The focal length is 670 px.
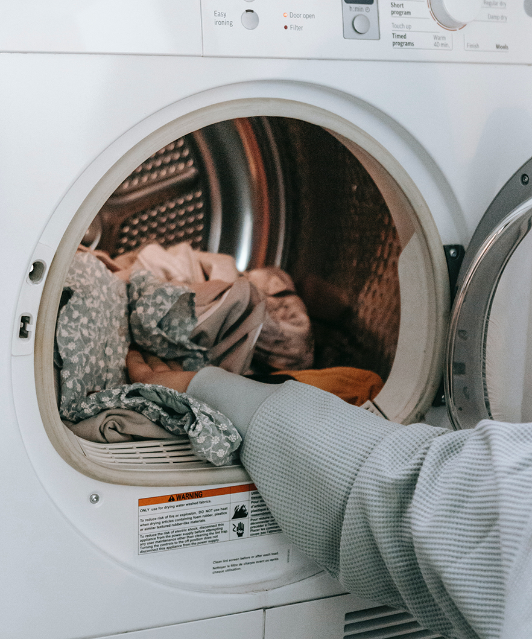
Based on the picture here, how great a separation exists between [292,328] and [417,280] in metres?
0.27

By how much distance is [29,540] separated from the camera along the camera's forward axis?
2.38 ft

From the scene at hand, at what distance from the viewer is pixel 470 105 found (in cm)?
84

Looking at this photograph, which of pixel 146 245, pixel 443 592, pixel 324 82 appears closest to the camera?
pixel 443 592

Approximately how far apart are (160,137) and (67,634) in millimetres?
569

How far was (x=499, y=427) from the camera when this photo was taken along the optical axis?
600 millimetres

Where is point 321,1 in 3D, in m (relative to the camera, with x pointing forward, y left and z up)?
(0.76, -0.06, 0.37)

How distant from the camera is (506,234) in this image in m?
0.81

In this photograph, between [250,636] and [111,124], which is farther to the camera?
[250,636]

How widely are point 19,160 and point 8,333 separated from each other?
0.18 m

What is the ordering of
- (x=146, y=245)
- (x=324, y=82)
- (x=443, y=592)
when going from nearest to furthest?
(x=443, y=592)
(x=324, y=82)
(x=146, y=245)

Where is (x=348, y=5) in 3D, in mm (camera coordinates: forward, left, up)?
(773, -97, 368)

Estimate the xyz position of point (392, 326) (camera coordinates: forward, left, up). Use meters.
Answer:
(1.02, -0.19, -0.01)

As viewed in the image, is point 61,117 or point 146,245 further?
point 146,245

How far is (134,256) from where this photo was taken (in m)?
1.07

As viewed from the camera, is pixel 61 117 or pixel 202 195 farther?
pixel 202 195

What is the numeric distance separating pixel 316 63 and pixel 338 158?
256mm

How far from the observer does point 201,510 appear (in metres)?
0.80

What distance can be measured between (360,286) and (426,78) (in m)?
0.38

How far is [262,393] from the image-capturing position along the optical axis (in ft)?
2.74

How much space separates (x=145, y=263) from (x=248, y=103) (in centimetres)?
38

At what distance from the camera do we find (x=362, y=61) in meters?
0.78

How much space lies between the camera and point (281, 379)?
1.04 m
